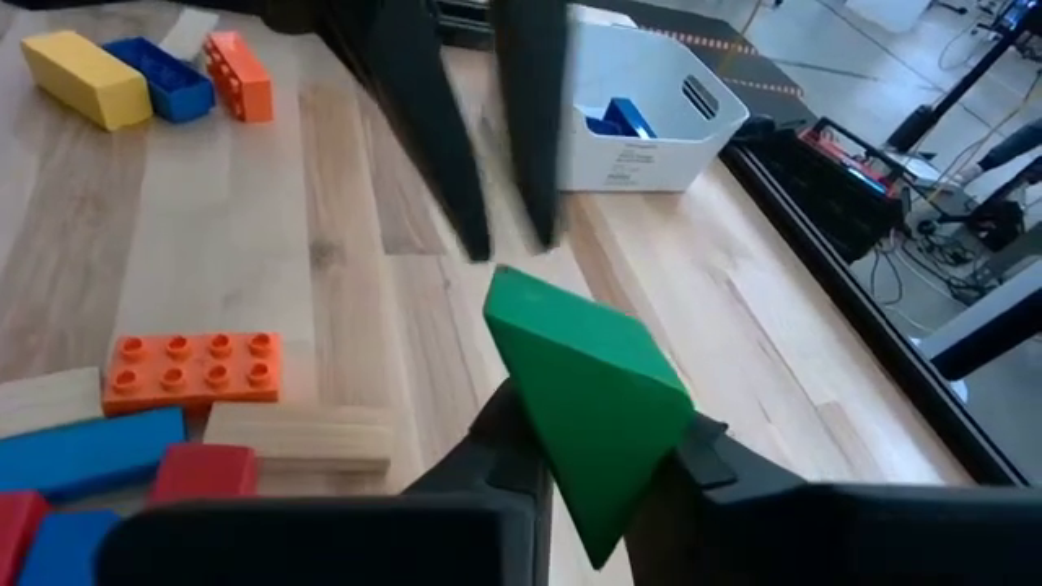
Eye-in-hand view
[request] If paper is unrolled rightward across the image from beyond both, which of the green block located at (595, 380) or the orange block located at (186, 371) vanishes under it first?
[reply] The orange block
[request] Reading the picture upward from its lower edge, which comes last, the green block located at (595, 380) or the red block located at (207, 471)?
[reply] The green block
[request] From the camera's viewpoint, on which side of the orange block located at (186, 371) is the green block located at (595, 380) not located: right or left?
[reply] Left
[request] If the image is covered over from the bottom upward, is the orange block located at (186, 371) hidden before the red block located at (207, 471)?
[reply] No
